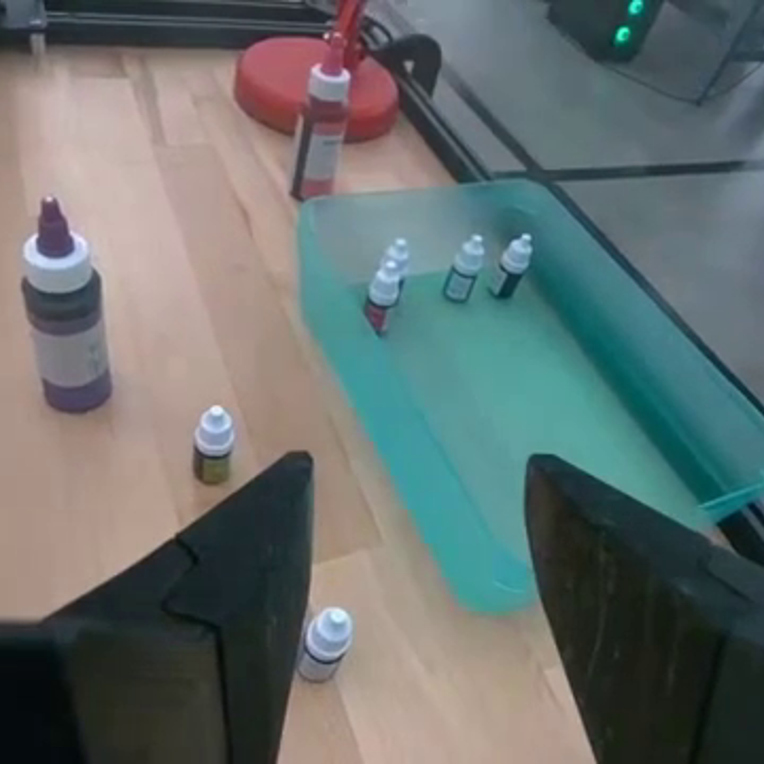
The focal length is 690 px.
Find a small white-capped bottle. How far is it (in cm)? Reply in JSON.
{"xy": [467, 266], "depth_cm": 45.7}
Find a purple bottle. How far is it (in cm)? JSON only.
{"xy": [62, 285], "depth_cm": 30.2}
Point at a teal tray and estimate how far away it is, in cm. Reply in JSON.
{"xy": [561, 372], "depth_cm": 45.3}
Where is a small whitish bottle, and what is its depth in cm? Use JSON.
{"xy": [325, 646], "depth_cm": 27.5}
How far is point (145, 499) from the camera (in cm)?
33.6
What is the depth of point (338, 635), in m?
0.274
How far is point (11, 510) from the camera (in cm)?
31.9
